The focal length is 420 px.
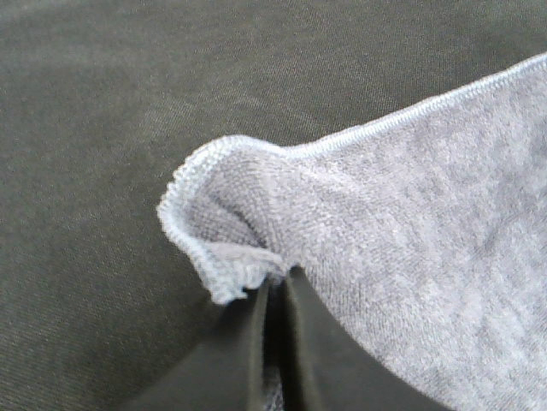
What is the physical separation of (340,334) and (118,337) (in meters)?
0.199

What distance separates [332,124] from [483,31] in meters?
0.200

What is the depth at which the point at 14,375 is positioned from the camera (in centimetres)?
23.1

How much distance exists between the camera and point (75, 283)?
0.262 m

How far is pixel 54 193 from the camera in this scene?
0.969ft

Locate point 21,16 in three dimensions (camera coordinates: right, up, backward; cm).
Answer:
(-23.4, 15.9, -39.8)

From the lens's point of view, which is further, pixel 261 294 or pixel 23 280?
pixel 23 280

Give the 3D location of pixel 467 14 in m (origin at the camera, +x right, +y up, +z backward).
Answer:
(0.195, 0.172, -0.426)

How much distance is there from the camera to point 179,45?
0.386m

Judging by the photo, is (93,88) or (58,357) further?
(93,88)

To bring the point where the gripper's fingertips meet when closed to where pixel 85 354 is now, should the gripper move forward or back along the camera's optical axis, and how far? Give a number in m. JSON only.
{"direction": "forward", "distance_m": 0.118}

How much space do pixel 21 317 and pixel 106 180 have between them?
3.98 inches

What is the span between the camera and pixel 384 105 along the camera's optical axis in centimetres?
35.2

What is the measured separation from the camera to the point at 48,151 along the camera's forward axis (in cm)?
31.2

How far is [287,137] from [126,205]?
0.129 m

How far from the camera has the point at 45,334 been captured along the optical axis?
0.244 metres

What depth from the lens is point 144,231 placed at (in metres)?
0.283

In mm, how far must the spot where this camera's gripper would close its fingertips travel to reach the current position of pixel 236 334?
39

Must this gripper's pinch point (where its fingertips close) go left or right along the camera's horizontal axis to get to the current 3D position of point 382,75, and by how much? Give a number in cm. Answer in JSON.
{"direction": "right", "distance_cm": 9.7}

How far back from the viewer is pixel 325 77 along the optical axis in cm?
36.8

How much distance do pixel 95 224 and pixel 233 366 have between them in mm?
241

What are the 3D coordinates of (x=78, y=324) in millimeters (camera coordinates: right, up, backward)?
(-113, -80, -248)

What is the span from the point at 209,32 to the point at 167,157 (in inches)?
5.87

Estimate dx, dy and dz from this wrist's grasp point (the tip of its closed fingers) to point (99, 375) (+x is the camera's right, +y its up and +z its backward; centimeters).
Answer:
(-9.4, -7.1, -11.2)

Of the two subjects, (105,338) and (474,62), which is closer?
(105,338)

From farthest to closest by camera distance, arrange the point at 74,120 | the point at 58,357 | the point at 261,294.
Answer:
the point at 74,120, the point at 58,357, the point at 261,294

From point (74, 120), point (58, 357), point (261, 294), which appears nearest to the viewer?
point (261, 294)
